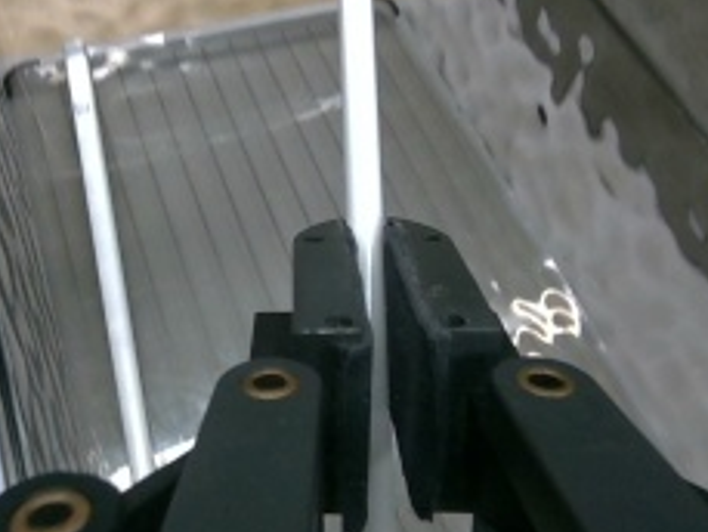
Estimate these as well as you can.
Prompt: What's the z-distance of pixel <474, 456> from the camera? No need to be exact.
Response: 8 cm

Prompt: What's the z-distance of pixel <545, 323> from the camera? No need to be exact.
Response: 21 cm

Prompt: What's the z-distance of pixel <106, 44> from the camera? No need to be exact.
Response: 23 cm

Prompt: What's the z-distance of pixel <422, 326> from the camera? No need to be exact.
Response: 8 cm

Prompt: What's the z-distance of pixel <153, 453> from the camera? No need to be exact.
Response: 17 cm

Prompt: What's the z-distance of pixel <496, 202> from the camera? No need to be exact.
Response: 23 cm

